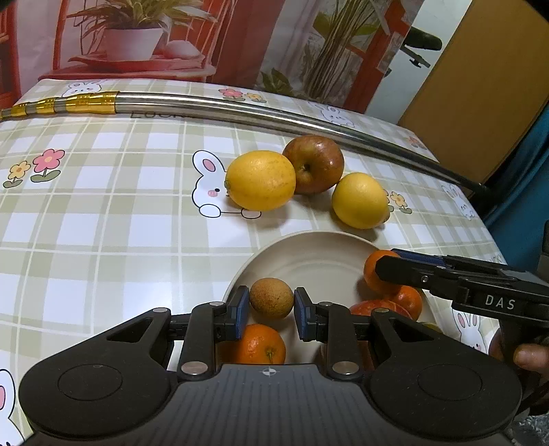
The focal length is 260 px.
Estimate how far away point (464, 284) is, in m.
0.123
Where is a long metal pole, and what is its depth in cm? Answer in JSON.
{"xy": [240, 113], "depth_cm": 31.3}
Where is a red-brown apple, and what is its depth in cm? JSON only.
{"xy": [314, 163], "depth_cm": 23.9}
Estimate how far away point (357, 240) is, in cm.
22.0
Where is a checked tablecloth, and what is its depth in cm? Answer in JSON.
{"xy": [103, 206], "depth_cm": 19.0}
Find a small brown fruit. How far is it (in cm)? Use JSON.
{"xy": [271, 297], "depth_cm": 14.3}
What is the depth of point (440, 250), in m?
0.309
